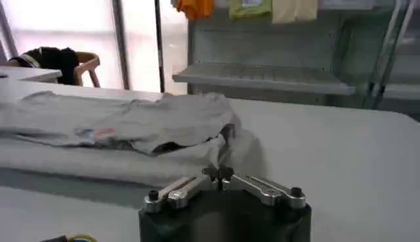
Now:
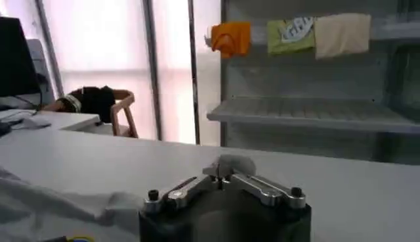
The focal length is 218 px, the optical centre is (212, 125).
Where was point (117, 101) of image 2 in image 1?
[80, 63]
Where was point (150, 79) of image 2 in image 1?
[116, 42]
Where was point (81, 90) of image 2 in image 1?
[39, 50]
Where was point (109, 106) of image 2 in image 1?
[72, 68]
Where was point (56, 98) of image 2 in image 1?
[8, 57]
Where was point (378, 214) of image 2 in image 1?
[288, 131]
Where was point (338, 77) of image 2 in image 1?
[295, 46]
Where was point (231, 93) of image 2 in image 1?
[197, 58]
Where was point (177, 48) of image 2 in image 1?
[144, 10]
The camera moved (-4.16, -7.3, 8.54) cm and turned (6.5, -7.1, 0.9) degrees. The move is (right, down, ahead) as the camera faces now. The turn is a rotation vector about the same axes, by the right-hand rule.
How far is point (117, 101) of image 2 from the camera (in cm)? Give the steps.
In image 1: (80, 63)
Lens distortion: small
Corrected for the turn = (80, 63) rotated by (-6.5, 7.1, -0.9) degrees = (116, 94)
Disparity in y = 94 - 101 = -7 px, too small to triangulate
Depth by eye ~ 194.6 cm
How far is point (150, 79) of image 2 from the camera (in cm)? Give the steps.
In image 1: (116, 42)
Lens distortion: small
Corrected for the turn = (116, 42) rotated by (-6.5, 7.1, -0.9) degrees = (148, 73)
Disparity in y = 73 - 79 = -6 px, too small to triangulate
Depth by eye ~ 188.0 cm
